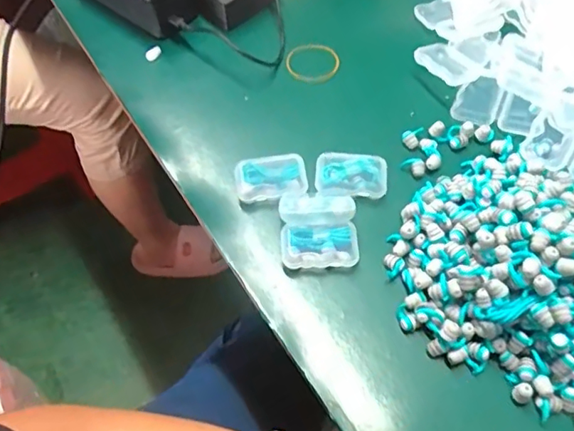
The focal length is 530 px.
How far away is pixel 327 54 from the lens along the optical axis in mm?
495

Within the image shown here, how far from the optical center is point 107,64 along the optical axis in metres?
0.498

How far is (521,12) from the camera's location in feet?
1.504

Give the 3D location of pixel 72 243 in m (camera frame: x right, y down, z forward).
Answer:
(-0.503, 0.065, 1.238)

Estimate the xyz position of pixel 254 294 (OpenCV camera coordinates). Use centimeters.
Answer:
(-2.3, 5.6, 37.7)

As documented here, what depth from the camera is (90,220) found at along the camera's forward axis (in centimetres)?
122.6

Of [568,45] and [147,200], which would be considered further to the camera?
[147,200]

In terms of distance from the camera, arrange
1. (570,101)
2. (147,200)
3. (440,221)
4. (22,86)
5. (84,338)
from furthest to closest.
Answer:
(84,338)
(147,200)
(22,86)
(570,101)
(440,221)

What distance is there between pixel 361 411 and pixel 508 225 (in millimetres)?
152

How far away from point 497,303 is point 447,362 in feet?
0.172

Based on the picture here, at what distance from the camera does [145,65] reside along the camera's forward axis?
48.9cm

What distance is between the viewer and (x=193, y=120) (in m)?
0.463

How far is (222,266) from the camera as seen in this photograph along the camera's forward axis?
116.3 centimetres

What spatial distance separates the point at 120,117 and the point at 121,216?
271mm

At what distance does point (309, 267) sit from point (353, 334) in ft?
0.184

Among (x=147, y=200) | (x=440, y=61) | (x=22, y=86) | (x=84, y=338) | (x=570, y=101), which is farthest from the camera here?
(x=84, y=338)

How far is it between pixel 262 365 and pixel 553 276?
31.7 centimetres

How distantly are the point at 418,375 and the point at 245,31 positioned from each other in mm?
346

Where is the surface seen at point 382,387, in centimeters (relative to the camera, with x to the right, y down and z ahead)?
(6.2, 11.2, 34.4)

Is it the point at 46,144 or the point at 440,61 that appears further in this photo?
the point at 46,144

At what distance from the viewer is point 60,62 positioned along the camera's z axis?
77.6cm

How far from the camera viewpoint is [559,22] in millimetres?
455

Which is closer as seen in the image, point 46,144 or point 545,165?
point 545,165
